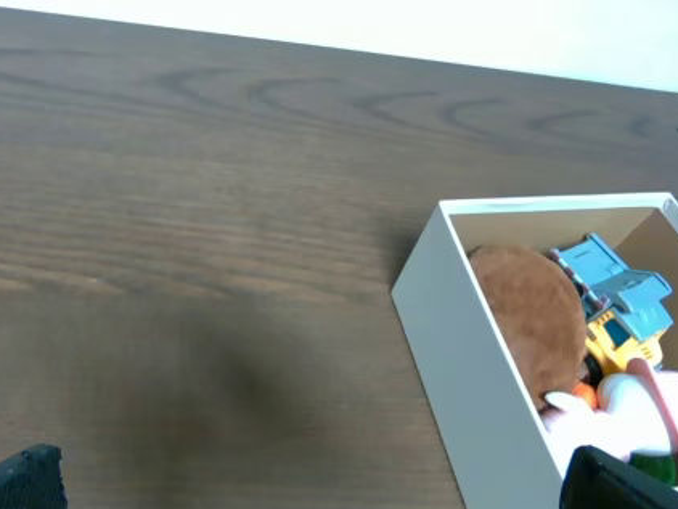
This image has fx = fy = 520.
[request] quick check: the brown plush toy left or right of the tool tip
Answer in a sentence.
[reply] With respect to the fingers, the brown plush toy is located on the right.
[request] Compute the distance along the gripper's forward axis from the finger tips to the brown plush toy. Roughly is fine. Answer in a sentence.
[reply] The forward offset of the brown plush toy from the gripper's fingertips along the tool axis is 22 centimeters.
